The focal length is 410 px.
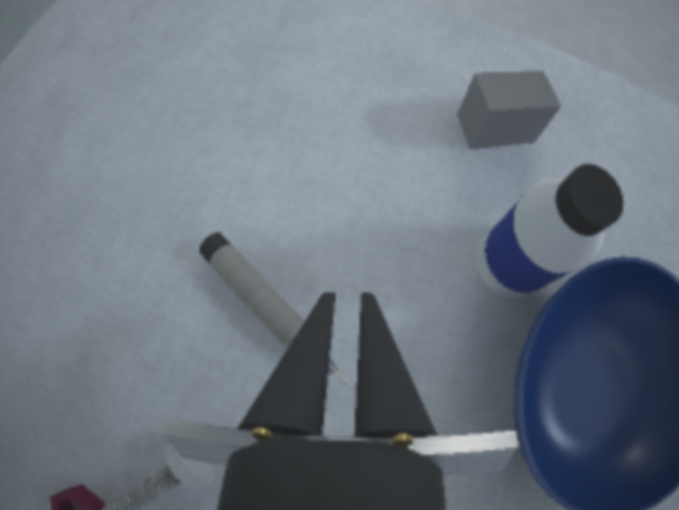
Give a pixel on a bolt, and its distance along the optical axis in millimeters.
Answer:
[158,485], 187 millimeters

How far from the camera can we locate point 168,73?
29.0 centimetres

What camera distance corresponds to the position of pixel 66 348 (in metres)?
0.226

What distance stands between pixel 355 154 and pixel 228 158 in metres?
0.087

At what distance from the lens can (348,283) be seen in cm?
24.2

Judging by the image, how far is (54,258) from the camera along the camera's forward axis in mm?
243

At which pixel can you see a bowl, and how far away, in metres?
(617, 390), 0.216 metres

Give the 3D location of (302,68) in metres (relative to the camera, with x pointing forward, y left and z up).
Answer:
(0.291, 0.030, 0.141)

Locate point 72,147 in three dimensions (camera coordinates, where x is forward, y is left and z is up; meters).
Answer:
(0.270, 0.212, 0.076)

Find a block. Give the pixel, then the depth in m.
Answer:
(506,107), 0.227 m

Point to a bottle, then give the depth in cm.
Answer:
[550,230], 16.7 cm

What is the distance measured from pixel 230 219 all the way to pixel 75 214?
12.1 cm

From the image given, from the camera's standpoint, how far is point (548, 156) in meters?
0.270

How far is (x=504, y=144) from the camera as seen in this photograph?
0.886 ft

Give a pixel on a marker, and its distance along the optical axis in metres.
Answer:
[256,293], 0.222 metres

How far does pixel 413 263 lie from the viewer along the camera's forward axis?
246 mm

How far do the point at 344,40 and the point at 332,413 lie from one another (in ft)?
0.898

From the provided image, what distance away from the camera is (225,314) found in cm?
23.6

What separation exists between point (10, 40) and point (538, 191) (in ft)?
6.246
